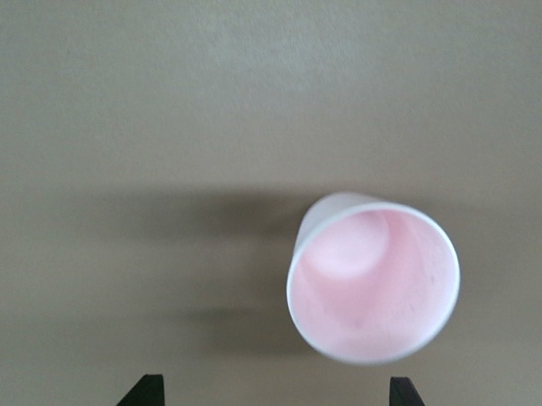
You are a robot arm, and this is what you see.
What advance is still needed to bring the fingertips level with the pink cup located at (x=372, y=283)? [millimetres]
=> For the fingertips to be even with the pink cup located at (x=372, y=283), the arm must advance 75 millimetres.
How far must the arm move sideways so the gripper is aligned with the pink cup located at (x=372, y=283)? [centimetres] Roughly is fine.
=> The left/right gap between the gripper fingers and the pink cup located at (x=372, y=283) measures 5 centimetres right.
